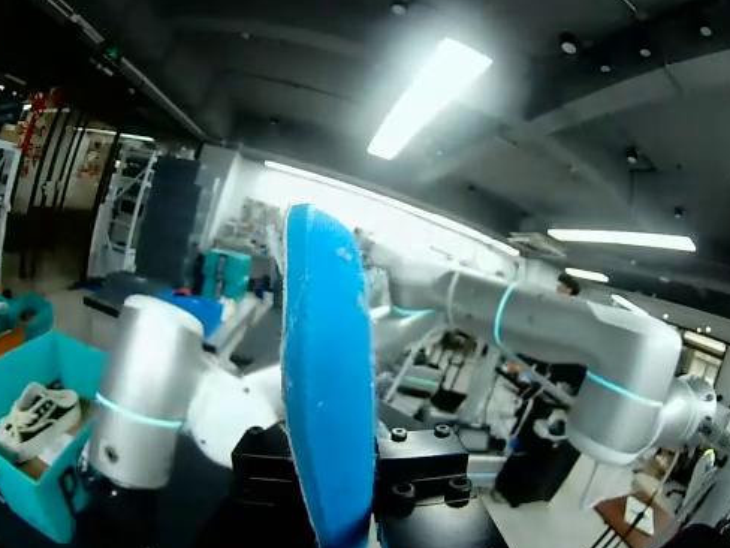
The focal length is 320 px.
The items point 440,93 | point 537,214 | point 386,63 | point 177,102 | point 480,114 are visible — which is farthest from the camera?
point 537,214

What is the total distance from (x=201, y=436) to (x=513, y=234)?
494.5 cm

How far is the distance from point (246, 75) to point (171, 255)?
2.569m

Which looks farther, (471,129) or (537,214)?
(537,214)

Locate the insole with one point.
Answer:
(328, 400)

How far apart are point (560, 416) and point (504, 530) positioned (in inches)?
34.69

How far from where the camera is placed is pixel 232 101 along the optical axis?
357.0 cm

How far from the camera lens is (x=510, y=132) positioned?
2.269 m

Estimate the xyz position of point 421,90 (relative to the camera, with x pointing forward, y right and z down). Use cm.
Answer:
(186.0, 39.1, -123.8)

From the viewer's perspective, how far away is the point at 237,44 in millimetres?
2345

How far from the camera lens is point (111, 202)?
9.518ft

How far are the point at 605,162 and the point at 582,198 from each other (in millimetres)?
914

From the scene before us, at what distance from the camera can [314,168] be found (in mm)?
4261

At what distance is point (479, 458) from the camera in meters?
1.695

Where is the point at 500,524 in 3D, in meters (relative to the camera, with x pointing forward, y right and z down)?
(1.376, 0.879, 1.541)

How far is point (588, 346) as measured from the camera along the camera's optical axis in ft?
1.006

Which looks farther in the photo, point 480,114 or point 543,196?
point 543,196

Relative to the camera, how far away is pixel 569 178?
281.5 cm
